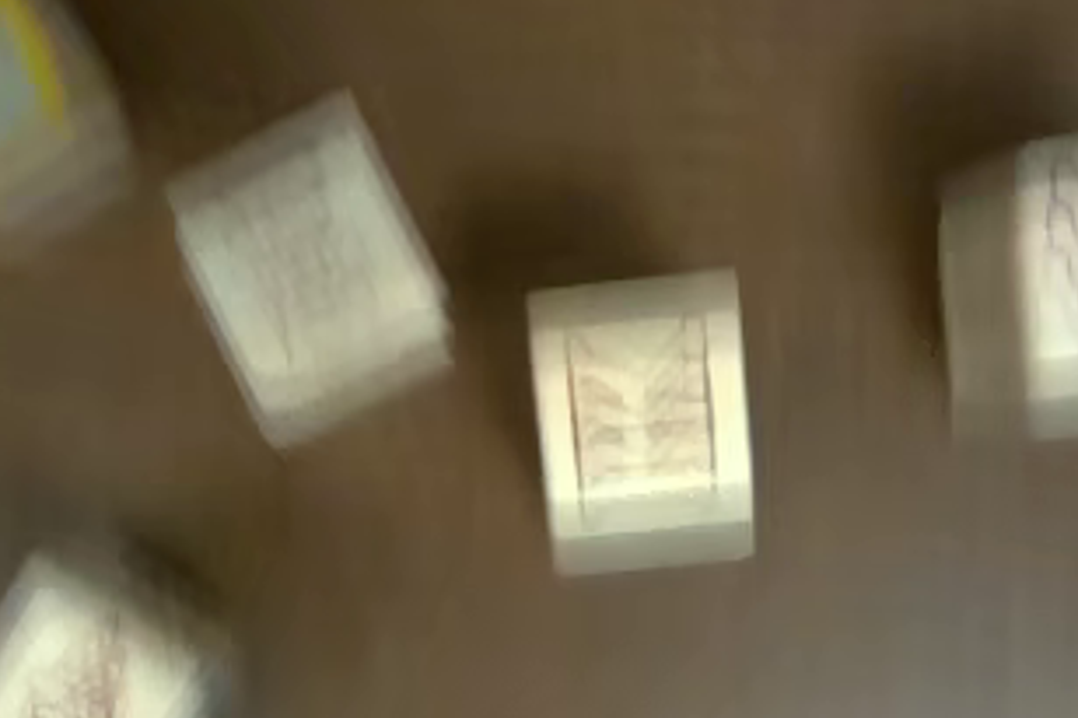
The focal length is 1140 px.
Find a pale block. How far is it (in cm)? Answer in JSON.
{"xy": [638, 337], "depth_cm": 16.2}
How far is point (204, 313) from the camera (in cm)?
19.6
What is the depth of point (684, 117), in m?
0.189
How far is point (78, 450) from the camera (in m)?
0.200
